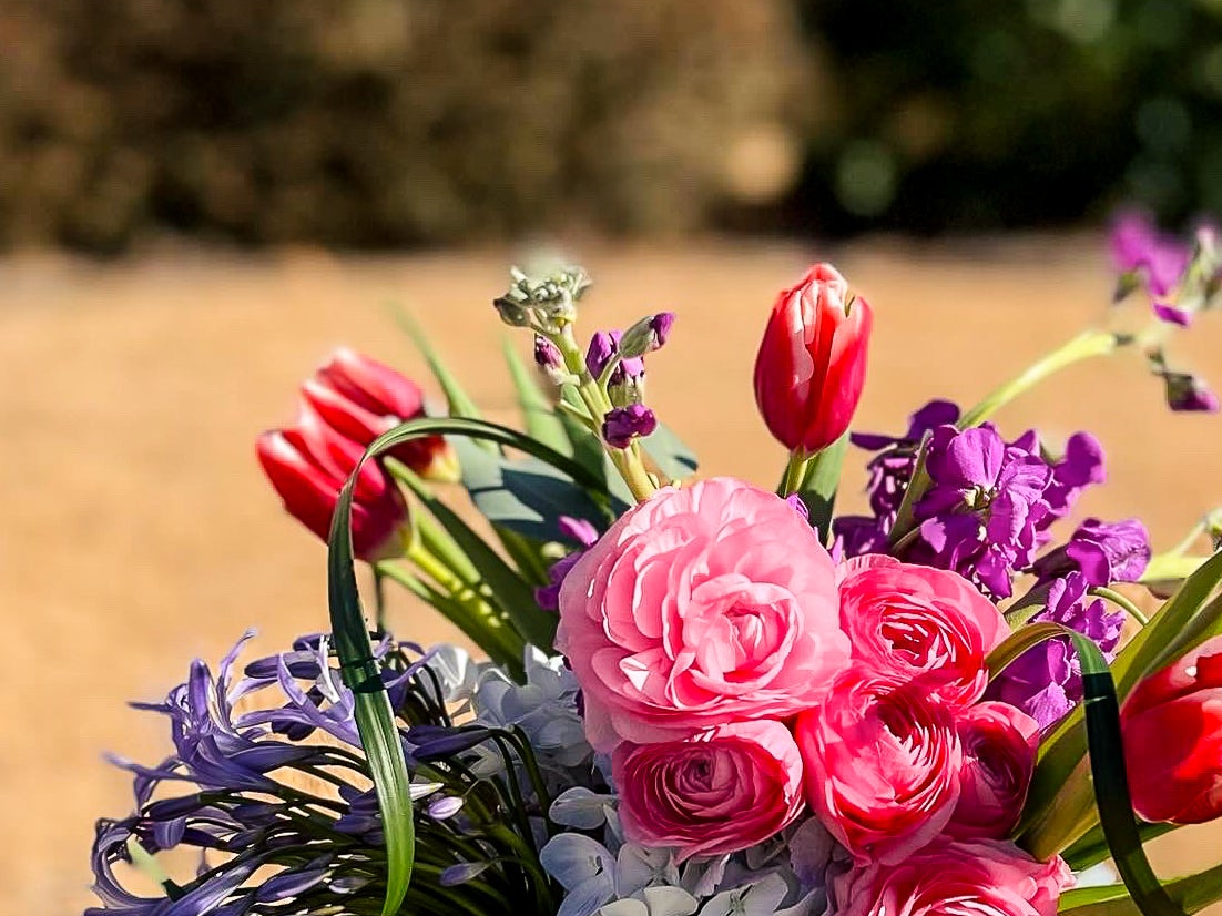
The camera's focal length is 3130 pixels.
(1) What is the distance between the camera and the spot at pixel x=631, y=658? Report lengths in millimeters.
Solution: 767
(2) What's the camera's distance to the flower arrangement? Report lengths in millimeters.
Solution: 779
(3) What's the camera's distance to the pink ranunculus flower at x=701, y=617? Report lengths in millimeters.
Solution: 761
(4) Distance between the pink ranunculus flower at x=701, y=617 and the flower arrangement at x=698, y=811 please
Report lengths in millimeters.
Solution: 50
